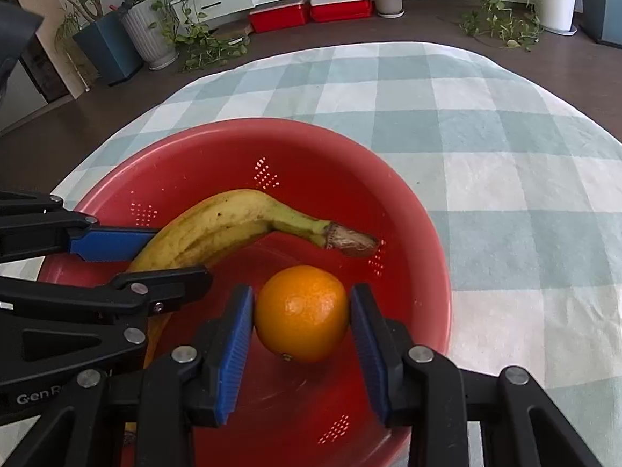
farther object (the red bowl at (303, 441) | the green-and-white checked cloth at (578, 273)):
the green-and-white checked cloth
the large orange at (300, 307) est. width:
0.03 m
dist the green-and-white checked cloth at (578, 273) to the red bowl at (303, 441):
0.17 m
